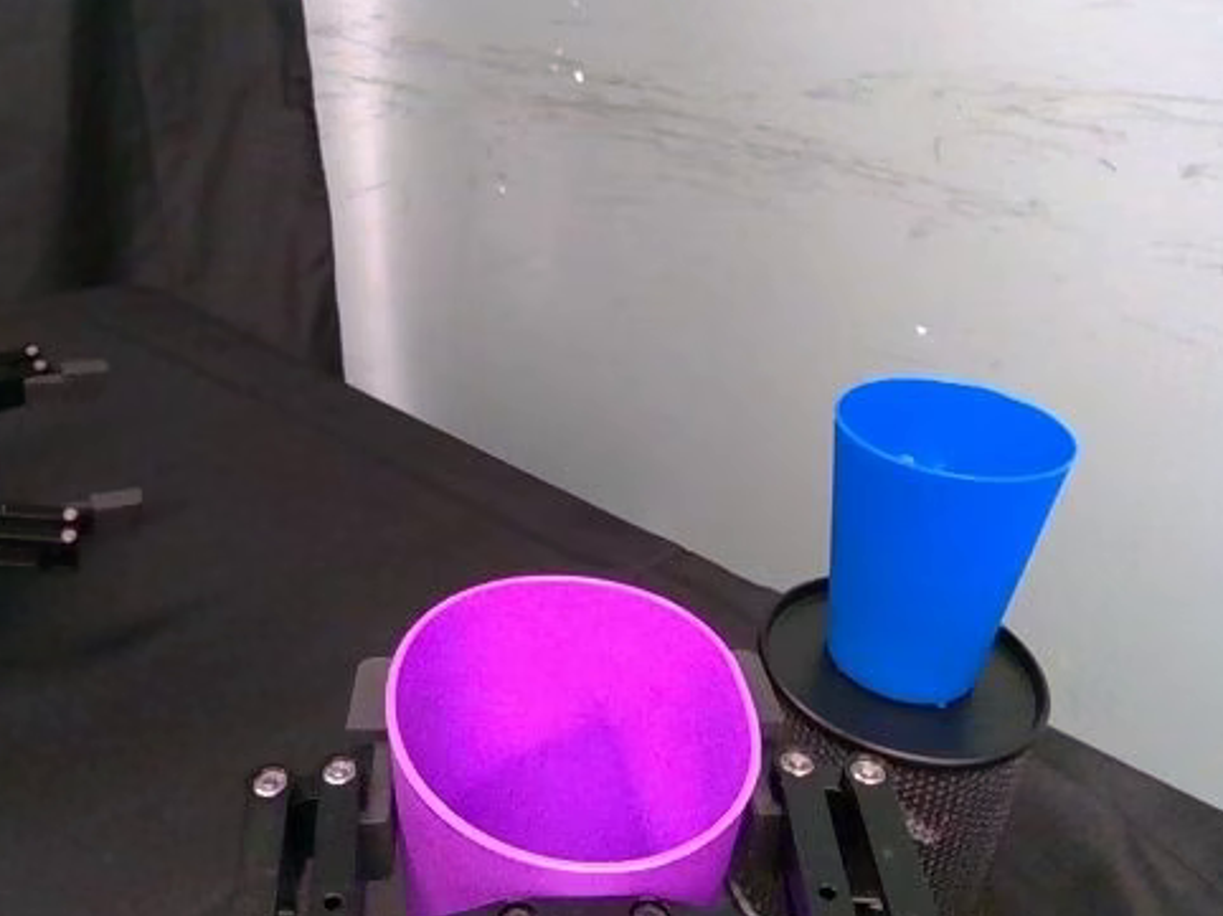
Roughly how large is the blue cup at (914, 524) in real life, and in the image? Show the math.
True size ≈ 9.6 cm
Opposite edges: (849, 675), (975, 387)
Size in pixels = √((975 − 849)² + (675 − 387)²) = 314 px
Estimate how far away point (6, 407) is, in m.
0.424
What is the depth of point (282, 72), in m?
0.953
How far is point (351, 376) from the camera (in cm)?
117.2
